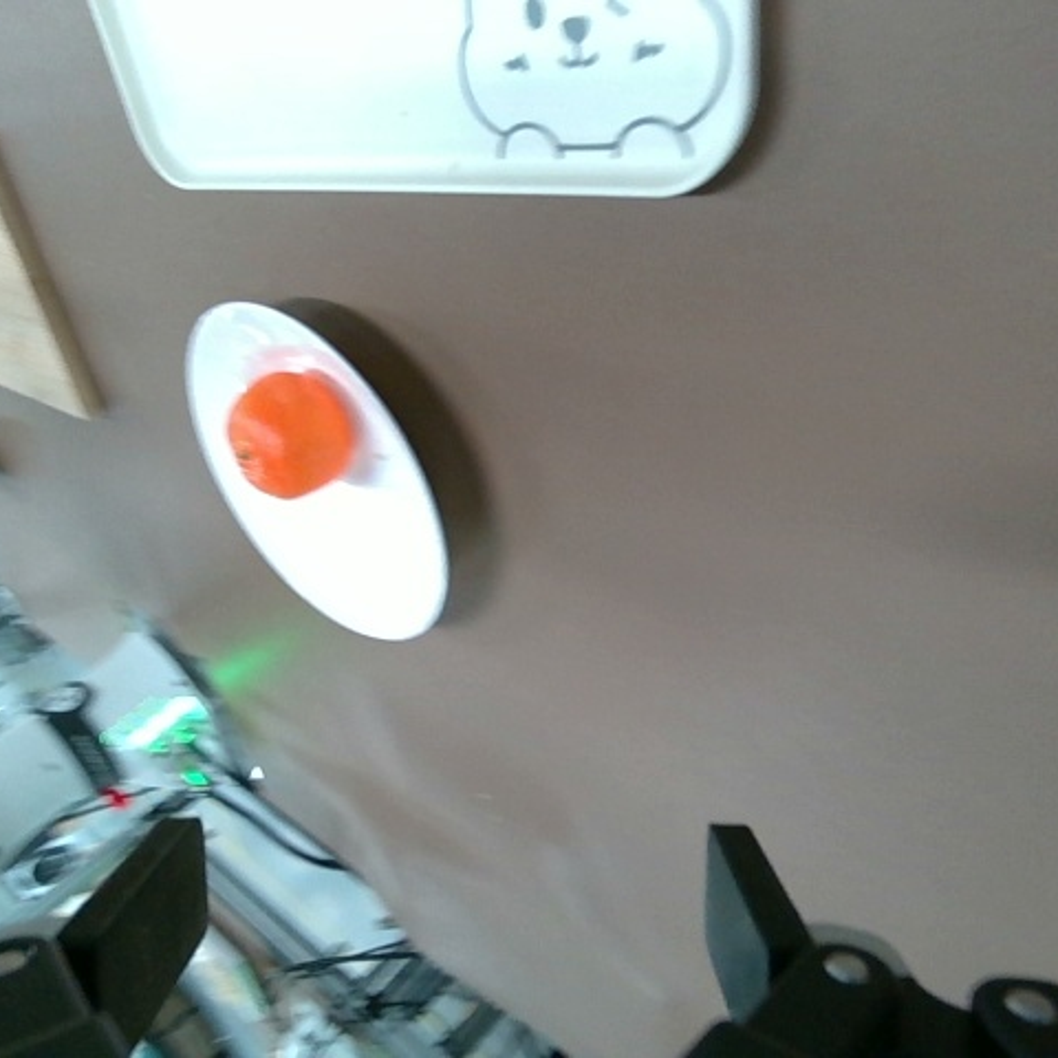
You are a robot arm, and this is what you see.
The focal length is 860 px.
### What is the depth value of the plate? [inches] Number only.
21.6

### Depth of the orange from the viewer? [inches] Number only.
18.4

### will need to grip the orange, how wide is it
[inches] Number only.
2.8

